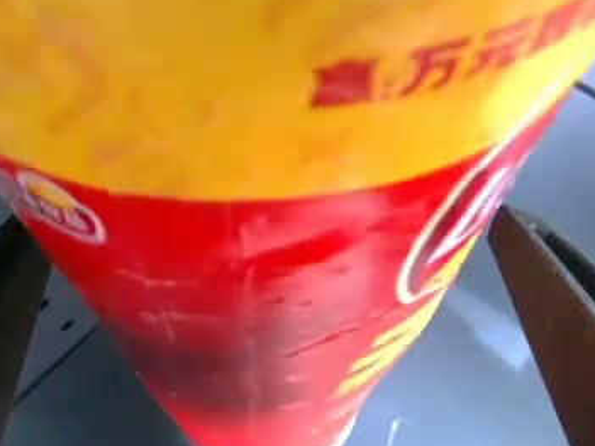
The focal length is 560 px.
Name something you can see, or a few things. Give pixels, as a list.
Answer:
- can (265, 277)

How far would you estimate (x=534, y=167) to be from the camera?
0.759ft

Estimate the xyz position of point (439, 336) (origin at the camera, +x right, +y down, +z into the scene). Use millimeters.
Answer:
(49, 39, 197)

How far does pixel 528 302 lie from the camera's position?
0.111 meters

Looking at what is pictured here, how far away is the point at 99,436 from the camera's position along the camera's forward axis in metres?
0.175

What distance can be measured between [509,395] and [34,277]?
15.5 cm

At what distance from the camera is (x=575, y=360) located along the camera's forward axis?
9.7 cm

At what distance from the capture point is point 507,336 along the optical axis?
0.198 meters

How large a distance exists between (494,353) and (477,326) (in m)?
0.010

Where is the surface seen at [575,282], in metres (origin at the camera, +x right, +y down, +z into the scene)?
(0.047, 0.010, 0.099)

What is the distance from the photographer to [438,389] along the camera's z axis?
18.8 centimetres

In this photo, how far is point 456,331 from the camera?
197 mm

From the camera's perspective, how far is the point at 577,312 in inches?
3.79

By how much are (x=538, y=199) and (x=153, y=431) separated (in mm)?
166
